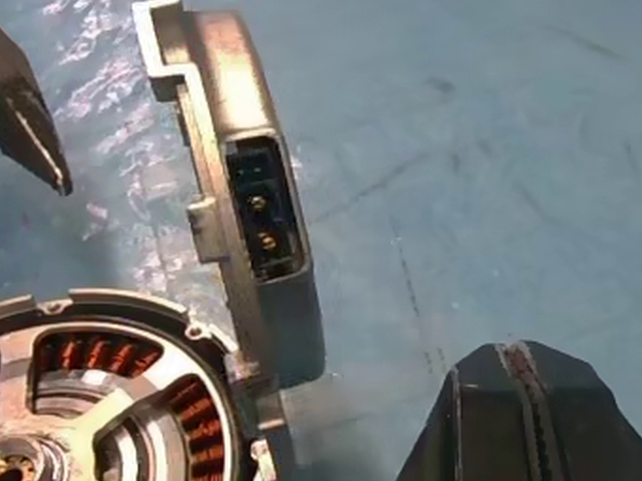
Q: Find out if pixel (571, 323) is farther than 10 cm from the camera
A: Yep
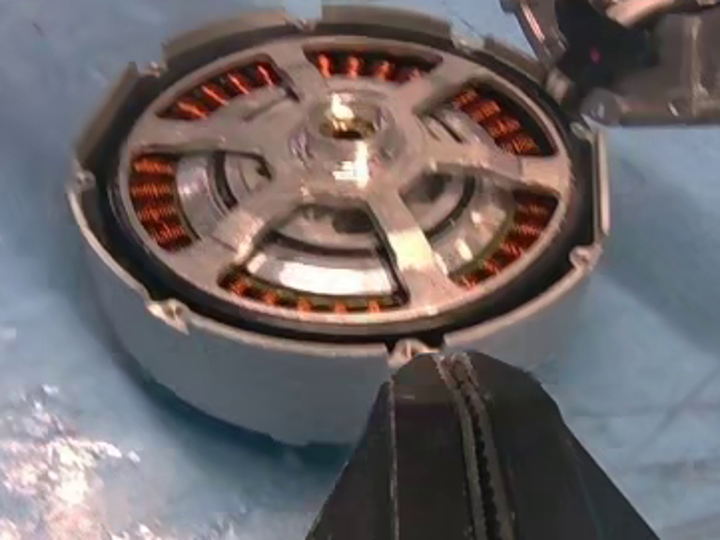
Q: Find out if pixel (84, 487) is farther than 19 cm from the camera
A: Nope
